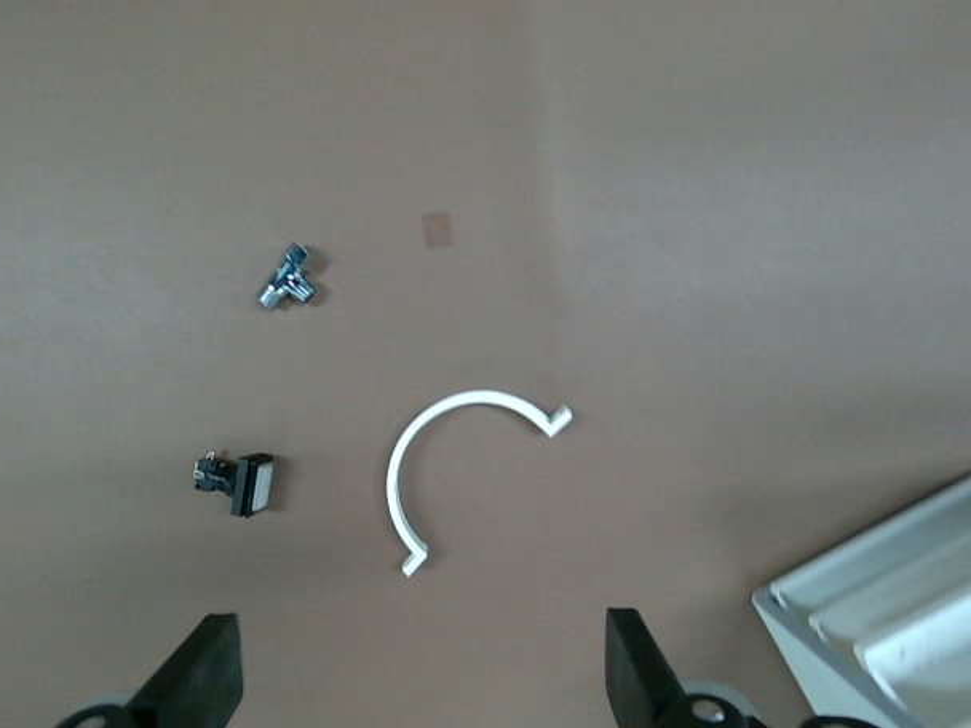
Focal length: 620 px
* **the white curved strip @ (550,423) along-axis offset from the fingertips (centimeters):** 36.1
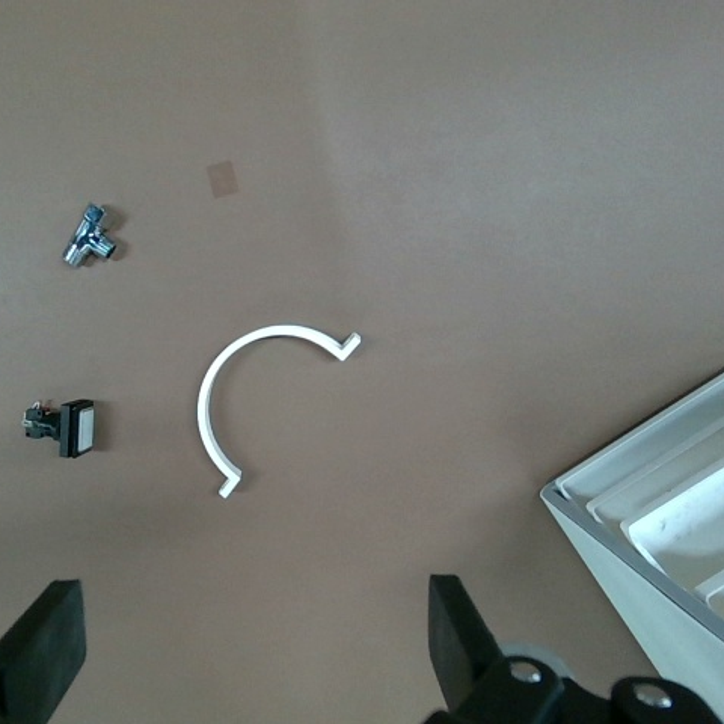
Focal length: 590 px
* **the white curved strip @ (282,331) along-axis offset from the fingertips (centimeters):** 39.1
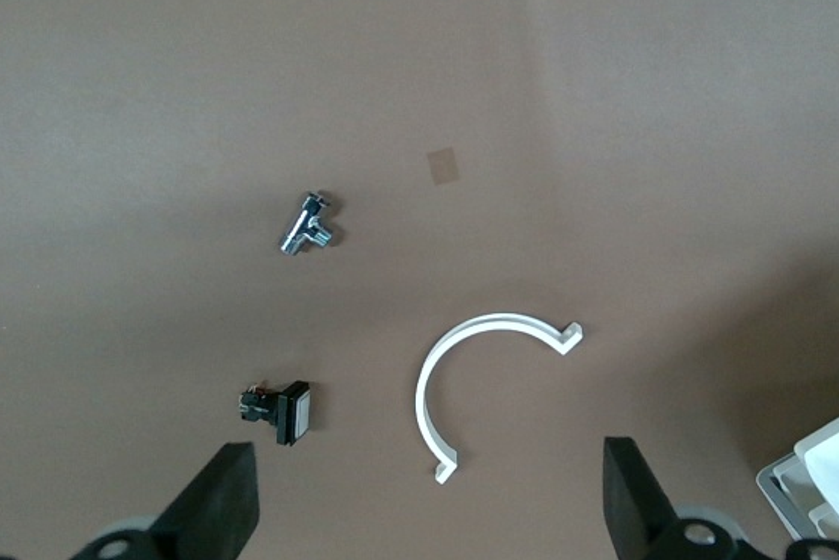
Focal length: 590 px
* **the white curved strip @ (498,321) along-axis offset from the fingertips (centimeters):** 37.0
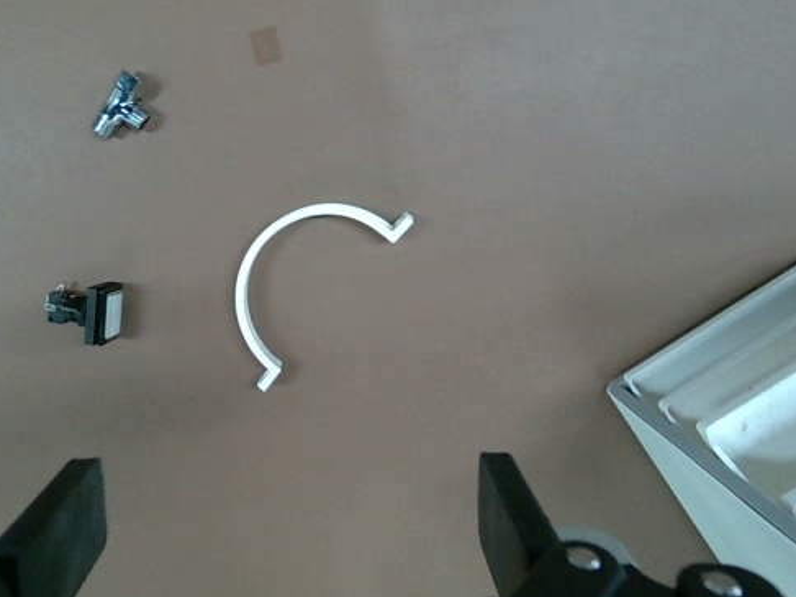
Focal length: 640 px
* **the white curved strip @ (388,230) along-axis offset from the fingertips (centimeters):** 38.2
